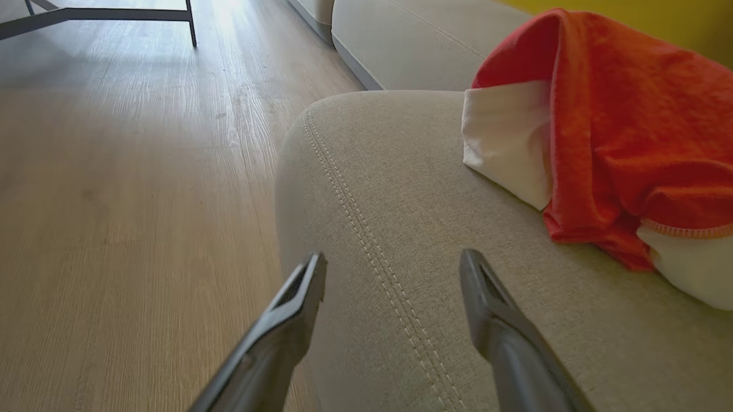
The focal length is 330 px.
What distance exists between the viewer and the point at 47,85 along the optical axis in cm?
99.4

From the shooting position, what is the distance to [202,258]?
1.967ft

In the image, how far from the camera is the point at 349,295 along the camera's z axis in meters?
0.216

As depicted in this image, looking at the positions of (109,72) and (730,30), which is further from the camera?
(109,72)

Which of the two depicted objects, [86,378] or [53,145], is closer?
[86,378]

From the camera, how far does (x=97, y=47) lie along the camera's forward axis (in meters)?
1.229

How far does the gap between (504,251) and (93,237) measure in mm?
701

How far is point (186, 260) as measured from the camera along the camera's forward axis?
59.4cm

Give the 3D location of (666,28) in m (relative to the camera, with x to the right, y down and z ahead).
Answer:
(0.745, -0.443, 0.757)

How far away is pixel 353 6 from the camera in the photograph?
46.05 inches

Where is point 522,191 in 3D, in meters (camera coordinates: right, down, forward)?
(0.105, -0.010, 0.218)

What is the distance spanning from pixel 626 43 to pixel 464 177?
4.87 inches

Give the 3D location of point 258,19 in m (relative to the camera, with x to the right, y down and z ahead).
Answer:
(-0.552, -0.962, 1.746)

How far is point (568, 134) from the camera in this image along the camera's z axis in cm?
18.0

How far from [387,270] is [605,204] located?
0.436 feet

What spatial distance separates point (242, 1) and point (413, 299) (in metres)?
2.311

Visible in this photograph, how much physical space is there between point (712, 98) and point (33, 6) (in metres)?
2.137

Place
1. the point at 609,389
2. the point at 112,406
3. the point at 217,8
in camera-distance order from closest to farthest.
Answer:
the point at 609,389 < the point at 112,406 < the point at 217,8

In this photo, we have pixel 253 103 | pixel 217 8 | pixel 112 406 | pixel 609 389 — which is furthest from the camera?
pixel 217 8

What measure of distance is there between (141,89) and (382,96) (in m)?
1.009

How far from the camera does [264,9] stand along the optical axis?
6.242ft

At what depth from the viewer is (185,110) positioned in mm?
975

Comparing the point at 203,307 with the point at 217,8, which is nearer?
the point at 203,307
